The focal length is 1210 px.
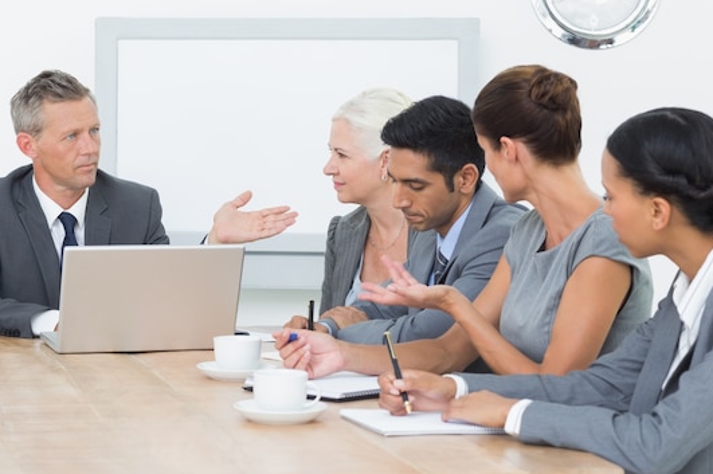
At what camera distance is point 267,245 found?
4730 mm

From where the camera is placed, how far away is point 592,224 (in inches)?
94.7

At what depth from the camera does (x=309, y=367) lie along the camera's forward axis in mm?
2454

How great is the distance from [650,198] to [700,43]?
3.15 m

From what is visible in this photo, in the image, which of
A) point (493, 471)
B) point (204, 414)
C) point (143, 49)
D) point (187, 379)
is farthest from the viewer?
point (143, 49)

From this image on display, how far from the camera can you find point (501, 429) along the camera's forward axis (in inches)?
74.5

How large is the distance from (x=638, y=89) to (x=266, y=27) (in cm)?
151

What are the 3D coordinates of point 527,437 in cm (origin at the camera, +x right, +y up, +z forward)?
(25, -30, 181)

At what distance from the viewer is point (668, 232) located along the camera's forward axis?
1.97 m

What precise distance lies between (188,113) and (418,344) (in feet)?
7.39

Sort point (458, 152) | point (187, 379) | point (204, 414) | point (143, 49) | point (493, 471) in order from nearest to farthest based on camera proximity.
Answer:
point (493, 471) → point (204, 414) → point (187, 379) → point (458, 152) → point (143, 49)

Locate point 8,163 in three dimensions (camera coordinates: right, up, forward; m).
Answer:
(-1.37, 0.29, 4.72)

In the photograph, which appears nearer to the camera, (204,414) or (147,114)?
(204,414)

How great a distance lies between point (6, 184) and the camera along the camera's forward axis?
3658mm

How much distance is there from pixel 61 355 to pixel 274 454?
1209mm

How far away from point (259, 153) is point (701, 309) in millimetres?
2940

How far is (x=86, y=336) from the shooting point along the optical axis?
2.82 metres

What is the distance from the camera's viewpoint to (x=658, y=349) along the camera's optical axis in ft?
6.79

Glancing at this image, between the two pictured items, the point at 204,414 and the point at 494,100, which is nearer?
the point at 204,414

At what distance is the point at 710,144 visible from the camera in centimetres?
190

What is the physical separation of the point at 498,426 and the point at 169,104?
3067 millimetres

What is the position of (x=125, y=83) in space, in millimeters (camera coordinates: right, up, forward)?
(-896, 594, 4653)

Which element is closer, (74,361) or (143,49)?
(74,361)
